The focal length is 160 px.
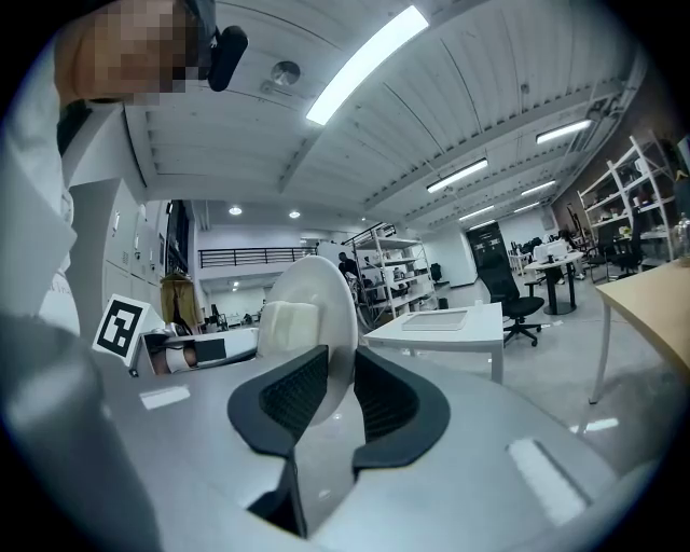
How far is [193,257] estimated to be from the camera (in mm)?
4590

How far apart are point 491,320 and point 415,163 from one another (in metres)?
2.645

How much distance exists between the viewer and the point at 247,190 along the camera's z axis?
196.4 centimetres

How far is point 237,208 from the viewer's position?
5523mm

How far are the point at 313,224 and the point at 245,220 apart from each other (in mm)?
3084

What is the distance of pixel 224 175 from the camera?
1.691m

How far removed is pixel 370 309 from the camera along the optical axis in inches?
113.06

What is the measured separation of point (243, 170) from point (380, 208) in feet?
9.887

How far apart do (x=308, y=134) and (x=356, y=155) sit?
749 millimetres

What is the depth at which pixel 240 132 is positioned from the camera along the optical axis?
1.200m

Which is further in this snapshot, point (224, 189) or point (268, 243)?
point (268, 243)

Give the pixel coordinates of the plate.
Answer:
[325,290]

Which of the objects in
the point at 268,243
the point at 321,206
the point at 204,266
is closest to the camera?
the point at 321,206

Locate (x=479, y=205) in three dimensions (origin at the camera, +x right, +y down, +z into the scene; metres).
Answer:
(4.315, -2.064, 4.124)

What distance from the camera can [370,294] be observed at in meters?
3.309

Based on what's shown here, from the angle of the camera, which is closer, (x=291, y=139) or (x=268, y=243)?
(x=291, y=139)

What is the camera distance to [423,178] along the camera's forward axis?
2.407 metres

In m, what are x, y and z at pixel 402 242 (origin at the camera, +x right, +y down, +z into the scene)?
(1.202, -0.574, 3.223)
